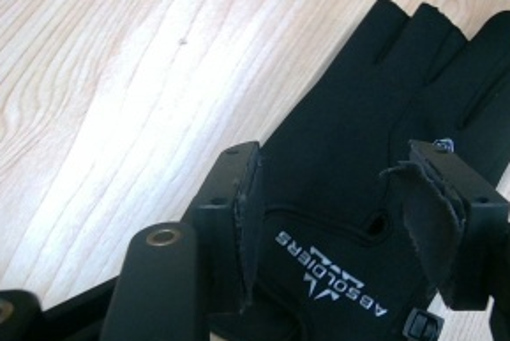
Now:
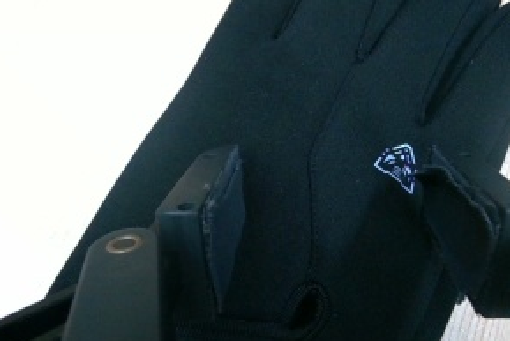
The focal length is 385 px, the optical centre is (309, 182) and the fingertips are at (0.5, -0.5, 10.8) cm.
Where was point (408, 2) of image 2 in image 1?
[459, 55]
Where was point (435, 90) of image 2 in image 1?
[471, 109]
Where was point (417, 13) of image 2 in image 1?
[464, 62]
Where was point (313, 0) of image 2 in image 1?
[401, 45]
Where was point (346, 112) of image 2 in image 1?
[415, 114]
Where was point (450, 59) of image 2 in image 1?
[483, 91]
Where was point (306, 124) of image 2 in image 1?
[389, 117]
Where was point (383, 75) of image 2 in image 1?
[437, 96]
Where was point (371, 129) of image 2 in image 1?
[428, 126]
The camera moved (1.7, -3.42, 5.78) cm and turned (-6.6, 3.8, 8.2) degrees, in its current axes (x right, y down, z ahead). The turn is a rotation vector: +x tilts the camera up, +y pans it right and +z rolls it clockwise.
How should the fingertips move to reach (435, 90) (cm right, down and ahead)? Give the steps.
In image 1: (471, 109)
Lens distortion: small
With the camera's turn undone = (471, 109) rotated by (6.6, -3.8, -8.2) degrees = (431, 43)
Disparity in y = 43 - 90 = -47 px
Pixels from centre = 43 - 182 = -139 px
Depth = (focal length * move down - pixels from centre * move ahead) / disparity = (385 * (-3.42) - (-139) * 5.78) / (-47) = (-1316.7 - (-803.42)) / (-47) = -513.28 / (-47) = 10.9 cm
Right of the camera = (x - centre x) * depth / focal length = (435 - 309) * 10.9 / 385 = 3.6 cm
Down from the camera = (y - centre y) * depth / focal length = (90 - 182) * 10.9 / 385 = -2.6 cm
From the fingertips = (right, down, depth) - fingertips = (3.6, -2.6, 10.9) - (0.5, -0.5, 10.8) = (3.1, -2.1, 0.1) cm
Would closing now pinch that exact spot? no
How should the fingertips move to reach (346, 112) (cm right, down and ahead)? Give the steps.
In image 1: (415, 114)
Lens distortion: small
With the camera's turn undone = (415, 114) rotated by (6.6, -3.8, -8.2) degrees = (377, 56)
Disparity in y = 56 - 112 = -56 px
Pixels from centre = 56 - 182 = -126 px
Depth = (focal length * move down - pixels from centre * move ahead) / disparity = (385 * (-3.42) - (-126) * 5.78) / (-56) = (-1316.7 - (-728.28)) / (-56) = -588.42 / (-56) = 10.5 cm
Right of the camera = (x - centre x) * depth / focal length = (346 - 309) * 10.5 / 385 = 1.0 cm
Down from the camera = (y - centre y) * depth / focal length = (112 - 182) * 10.5 / 385 = -1.9 cm
From the fingertips = (right, down, depth) - fingertips = (1.0, -1.9, 10.5) - (0.5, -0.5, 10.8) = (0.5, -1.4, -0.3) cm
Would closing now pinch that exact spot? maybe
